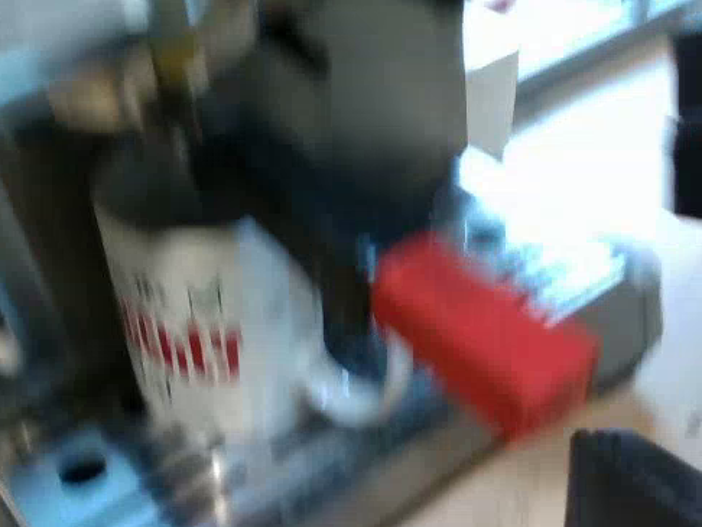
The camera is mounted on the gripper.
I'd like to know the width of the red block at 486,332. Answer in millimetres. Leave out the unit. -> 25
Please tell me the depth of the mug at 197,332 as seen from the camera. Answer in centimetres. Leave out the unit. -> 30.3
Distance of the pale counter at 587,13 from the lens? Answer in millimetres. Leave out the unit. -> 676
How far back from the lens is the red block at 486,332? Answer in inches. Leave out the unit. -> 6.9
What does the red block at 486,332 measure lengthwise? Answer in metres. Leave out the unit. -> 0.048
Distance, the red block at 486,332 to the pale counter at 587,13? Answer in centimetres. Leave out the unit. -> 59.0
